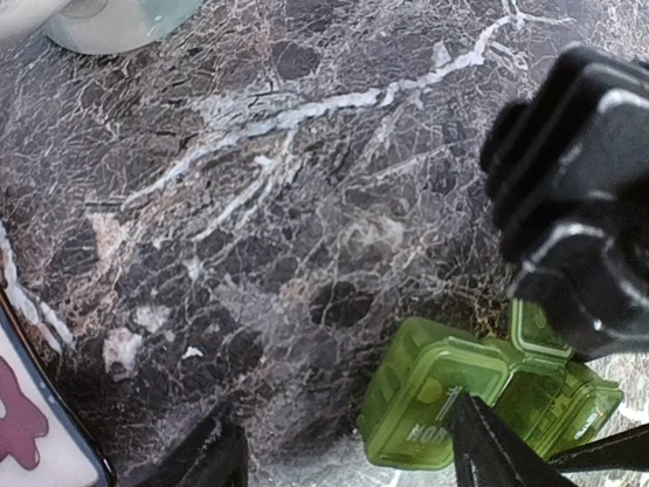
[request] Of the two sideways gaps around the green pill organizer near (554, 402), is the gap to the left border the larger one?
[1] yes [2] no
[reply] [1] yes
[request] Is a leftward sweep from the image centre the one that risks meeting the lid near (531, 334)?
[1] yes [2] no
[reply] [2] no
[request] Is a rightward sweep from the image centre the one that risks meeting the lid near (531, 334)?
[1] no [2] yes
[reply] [2] yes
